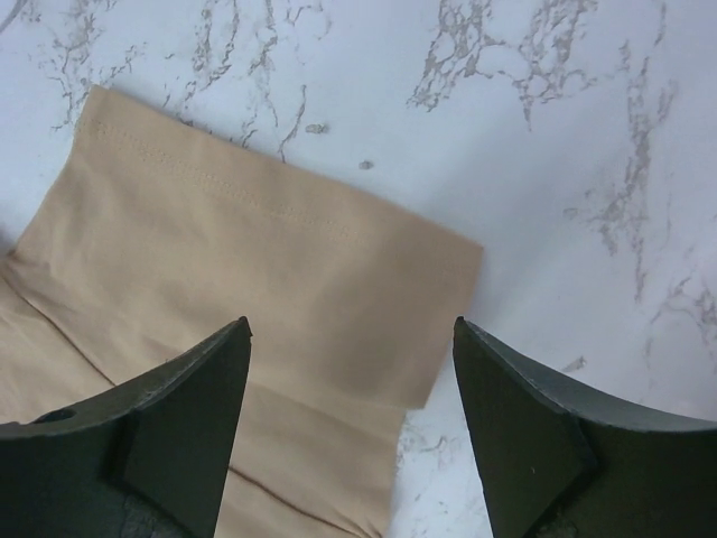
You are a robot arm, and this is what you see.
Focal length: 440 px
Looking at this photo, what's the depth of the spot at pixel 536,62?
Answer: 7.5 in
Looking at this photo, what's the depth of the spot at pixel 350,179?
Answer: 7.7 in
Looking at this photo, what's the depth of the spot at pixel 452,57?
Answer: 7.4 in
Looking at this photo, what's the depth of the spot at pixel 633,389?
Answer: 8.7 in
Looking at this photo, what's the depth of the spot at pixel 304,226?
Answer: 7.8 in
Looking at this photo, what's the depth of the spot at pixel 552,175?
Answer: 7.9 in
